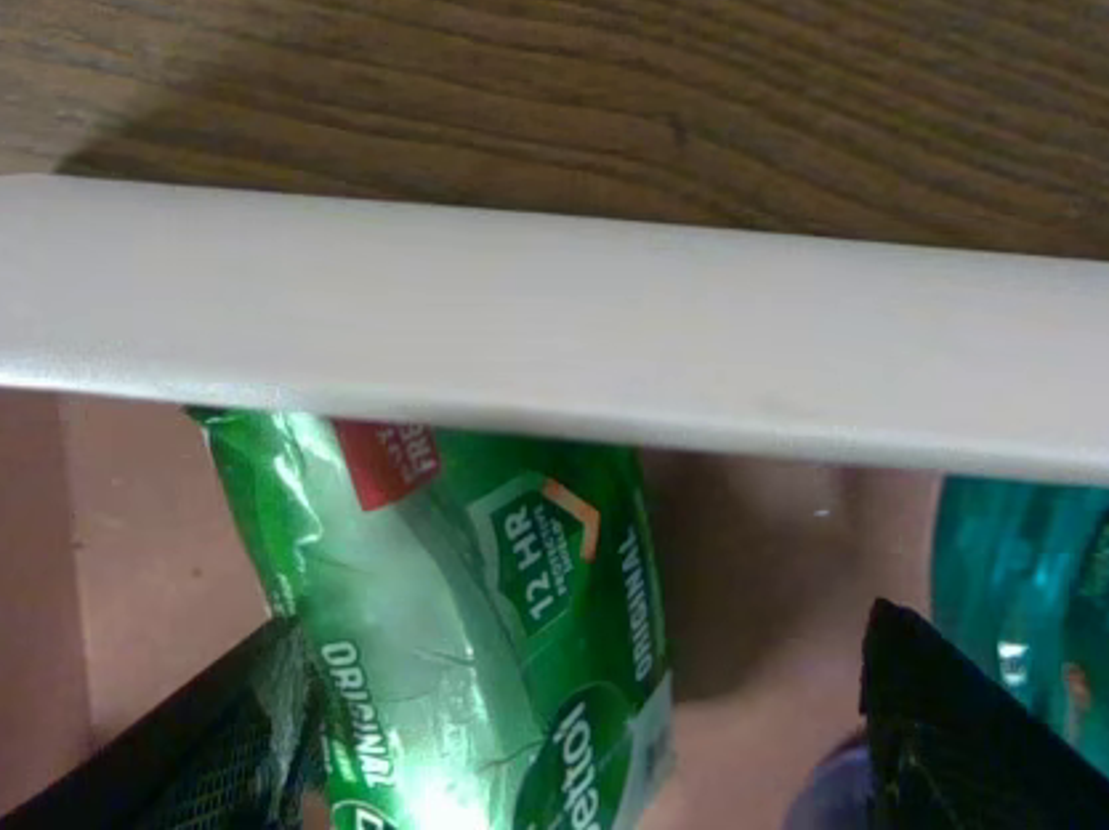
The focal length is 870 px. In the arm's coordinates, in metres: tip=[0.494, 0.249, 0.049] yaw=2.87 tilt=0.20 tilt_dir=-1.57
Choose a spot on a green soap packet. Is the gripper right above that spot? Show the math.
Green soap packet: at (448, 546)
Where the gripper would land: (548, 665)
Error right in the image: about -0.011 m
Error up in the image: about 0.016 m
Image right, in the arm's axes = (cos(yaw), sin(yaw)) = (cos(2.87), sin(2.87)) = (-0.963, 0.268)
Image up, in the arm's axes = (-sin(yaw), cos(yaw)) = (-0.268, -0.963)
Move = error right * image right + error up * image up = -0.011 * (-0.963, 0.268) + 0.016 * (-0.268, -0.963) = (0.006, -0.018) m
Goal = tip + move = (0.494, 0.249) + (0.006, -0.018) = (0.500, 0.231) m
Distance to move = sqrt(0.006^2 + (-0.018)^2) = 0.019 m
Lined up (within 0.02 m)? 0.019 < 0.02, so yes
